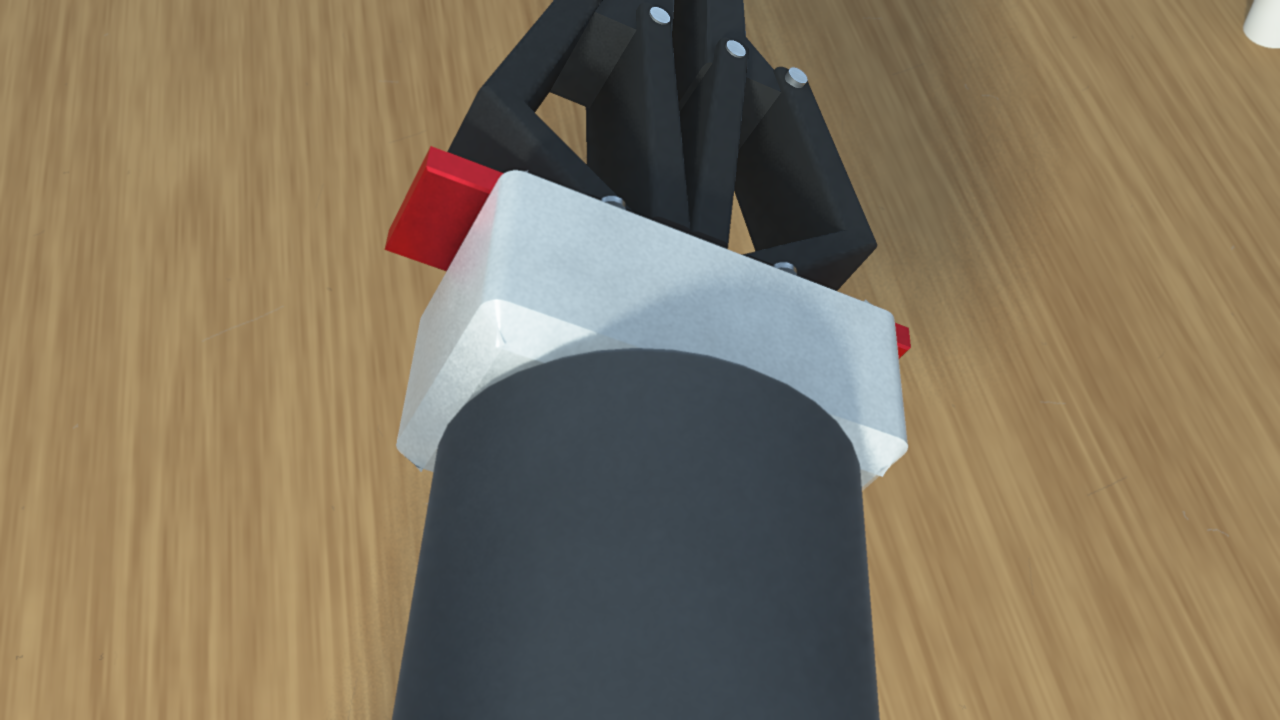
I'd like to know the distance between the point at (311, 644) and the point at (731, 78). Report lengths in meters. Round it. Reply in plain English. Answer: The Euclidean distance from the point at (311, 644) to the point at (731, 78) measures 0.34m.
How far from the camera would you say the point at (311, 644) is, in meters? Round it. Reply in plain English. Answer: Looking through the camera, the point at (311, 644) is about 0.53m away.
What's the z-distance of the point at (731, 78) from the camera, in meters? Round it. Reply in plain English. Answer: Measured from the camera, the point at (731, 78) is 0.27m away.
Between the point at (1193, 16) and the point at (502, 538), what's the distance, in meters? Round it. Reply in plain English. Answer: The distance of the point at (1193, 16) from the point at (502, 538) is about 0.70m.
How far away does the point at (583, 400) sit from the point where this was shot, in meters? Round it. Reply in plain English. Answer: The point at (583, 400) appears at a camera distance of 0.19m.
Next, the distance between the point at (780, 513) and the point at (583, 400). Report lengths in meters. Round it. Reply in plain English. Answer: In the real scene, the point at (780, 513) and the point at (583, 400) are separated by 0.03m, point to point.
does the point at (806, 559) exceed 0.43m in distance from the camera Answer: No.
